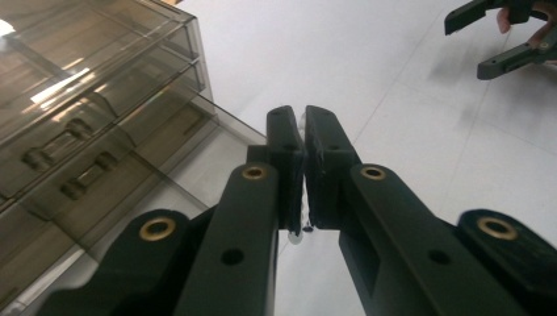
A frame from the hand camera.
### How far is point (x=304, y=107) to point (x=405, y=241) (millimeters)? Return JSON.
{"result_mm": 248}

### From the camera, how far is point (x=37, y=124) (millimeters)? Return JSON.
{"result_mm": 146}

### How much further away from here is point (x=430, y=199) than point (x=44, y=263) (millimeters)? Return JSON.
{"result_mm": 55}

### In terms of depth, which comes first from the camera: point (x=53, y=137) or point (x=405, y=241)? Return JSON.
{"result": "point (x=405, y=241)"}

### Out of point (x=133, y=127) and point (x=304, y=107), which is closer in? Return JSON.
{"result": "point (x=133, y=127)"}

